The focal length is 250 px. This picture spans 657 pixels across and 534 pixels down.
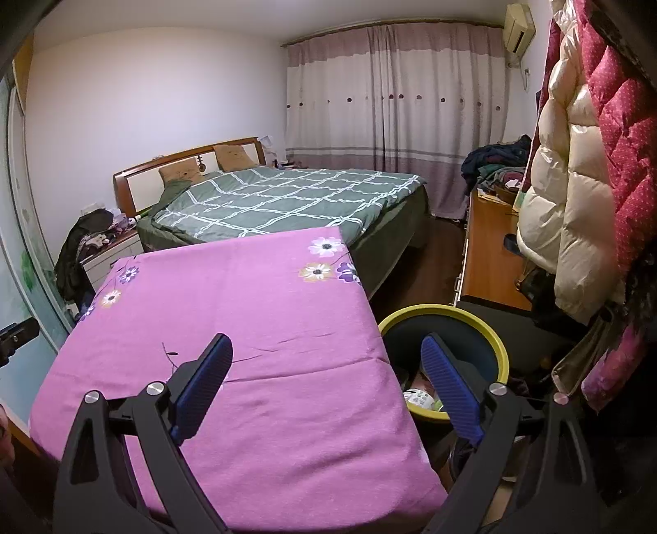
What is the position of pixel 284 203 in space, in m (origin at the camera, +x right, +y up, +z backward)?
(-0.263, 0.420, -1.545)

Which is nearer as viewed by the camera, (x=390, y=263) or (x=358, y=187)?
(x=390, y=263)

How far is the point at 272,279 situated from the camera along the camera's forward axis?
0.46m

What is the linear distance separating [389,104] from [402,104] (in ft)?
0.52

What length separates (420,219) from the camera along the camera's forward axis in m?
1.98

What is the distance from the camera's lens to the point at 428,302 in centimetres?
158.1

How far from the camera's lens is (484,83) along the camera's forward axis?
1.79 metres

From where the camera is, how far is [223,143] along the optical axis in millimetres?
2539

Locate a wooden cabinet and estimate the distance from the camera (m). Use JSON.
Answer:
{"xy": [485, 251], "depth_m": 0.872}

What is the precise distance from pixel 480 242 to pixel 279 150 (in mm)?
3203

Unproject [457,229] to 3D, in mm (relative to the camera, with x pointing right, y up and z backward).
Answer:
(1495, 456, -2570)

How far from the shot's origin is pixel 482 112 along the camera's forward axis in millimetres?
2021

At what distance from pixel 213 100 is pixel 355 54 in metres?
1.84

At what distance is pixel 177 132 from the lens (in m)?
2.02

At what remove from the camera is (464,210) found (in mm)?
2558

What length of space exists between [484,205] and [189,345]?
174.6cm

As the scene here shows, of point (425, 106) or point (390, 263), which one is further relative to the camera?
point (425, 106)

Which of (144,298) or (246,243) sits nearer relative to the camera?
(144,298)
